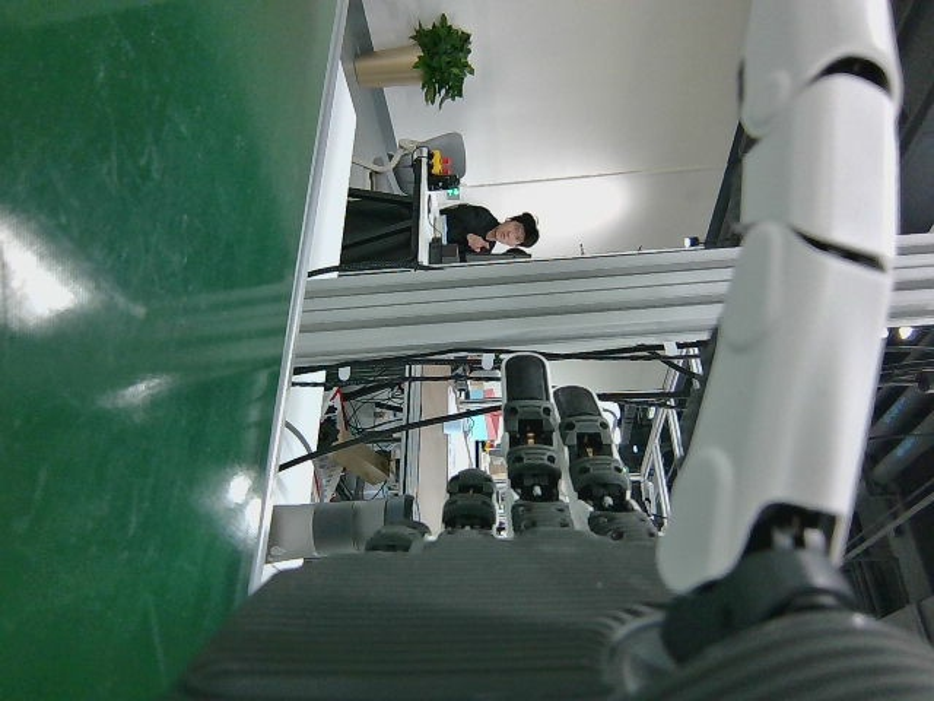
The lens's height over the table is 109 millimetres.
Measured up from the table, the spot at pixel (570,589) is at 112 millimetres.
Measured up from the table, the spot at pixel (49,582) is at 0 millimetres.
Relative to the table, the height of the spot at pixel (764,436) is 131 millimetres.
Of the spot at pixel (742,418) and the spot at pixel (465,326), the spot at pixel (742,418) is higher.
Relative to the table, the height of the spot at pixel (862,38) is 147 millimetres.
